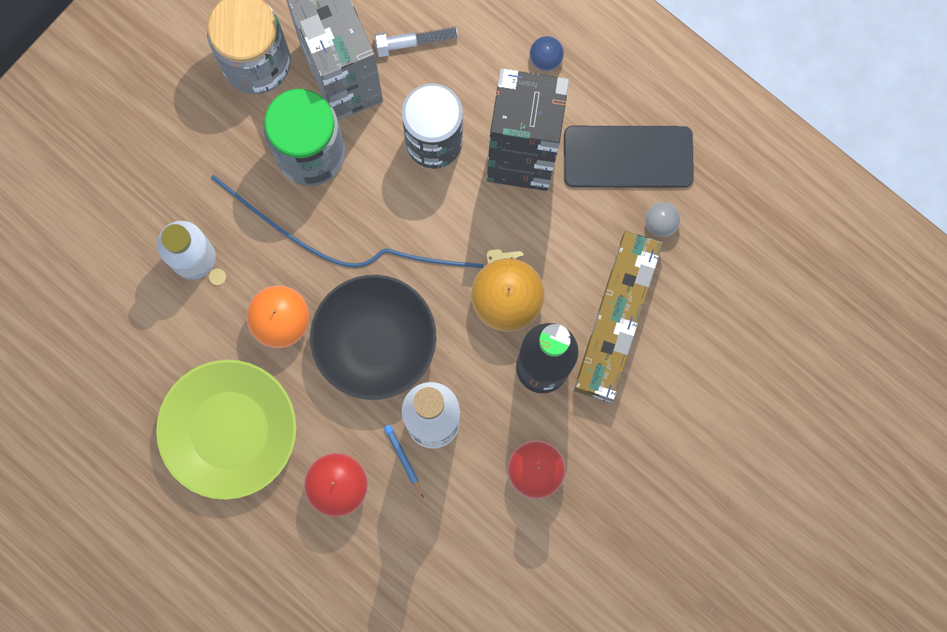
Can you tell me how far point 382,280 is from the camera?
1664 mm

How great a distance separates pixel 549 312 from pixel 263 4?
0.467m

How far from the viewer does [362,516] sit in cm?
165.6

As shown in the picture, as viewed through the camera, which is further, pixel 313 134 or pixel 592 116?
pixel 592 116

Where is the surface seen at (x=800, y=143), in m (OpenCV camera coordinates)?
(0.381, -0.200, 1.726)

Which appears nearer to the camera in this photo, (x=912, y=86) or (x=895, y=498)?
(x=895, y=498)

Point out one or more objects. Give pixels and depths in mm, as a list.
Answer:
- key (501, 255): 1699 mm

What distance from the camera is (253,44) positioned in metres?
1.611

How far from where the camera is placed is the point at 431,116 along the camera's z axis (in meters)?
1.602

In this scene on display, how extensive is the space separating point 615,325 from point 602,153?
0.207 meters

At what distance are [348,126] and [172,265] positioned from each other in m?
0.268

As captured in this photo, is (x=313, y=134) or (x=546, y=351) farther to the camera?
(x=313, y=134)

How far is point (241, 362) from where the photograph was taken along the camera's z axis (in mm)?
1658

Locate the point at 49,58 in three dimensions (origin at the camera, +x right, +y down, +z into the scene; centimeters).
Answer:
(-49.6, -30.1, 173.4)

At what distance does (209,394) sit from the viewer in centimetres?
167.0

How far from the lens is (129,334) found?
1.685 m

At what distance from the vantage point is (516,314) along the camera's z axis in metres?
1.625

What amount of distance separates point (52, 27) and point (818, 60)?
1.350 m
